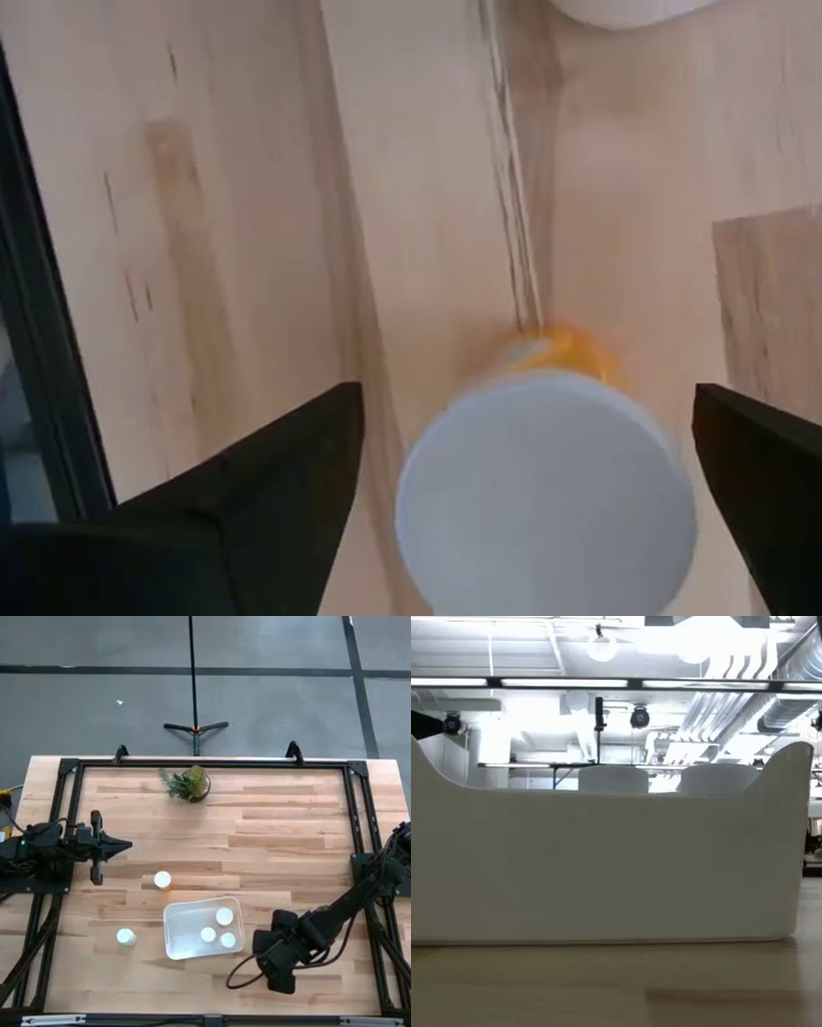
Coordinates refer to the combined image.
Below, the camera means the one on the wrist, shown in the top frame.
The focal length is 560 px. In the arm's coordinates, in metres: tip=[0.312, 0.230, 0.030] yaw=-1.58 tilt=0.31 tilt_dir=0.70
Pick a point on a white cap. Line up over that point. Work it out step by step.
White cap: at (545, 496)
Where the gripper would land: (536, 403)
Offset right in the image ≈ 0.005 m
Offset up in the image ≈ -0.003 m
Image right, in the arm's axes = (cos(yaw), sin(yaw)) = (cos(-1.58), sin(-1.58)) = (-0.009, -1.000)
Image up, in the arm's axes = (-sin(yaw), cos(yaw)) = (1.000, -0.009)
Move = offset right × image right + offset up × image up = 0.005 × (-0.009, -1.000) + (-0.003) × (1.000, -0.009) = (-0.003, -0.005) m
Target = tip + move = (0.312, 0.230) + (-0.003, -0.005) = (0.309, 0.225) m
Length of the move = √((-0.003)² + (-0.005)²) = 0.006 m
Lined up to begin with (within 0.02 m)? 0.006 < 0.02, so yes
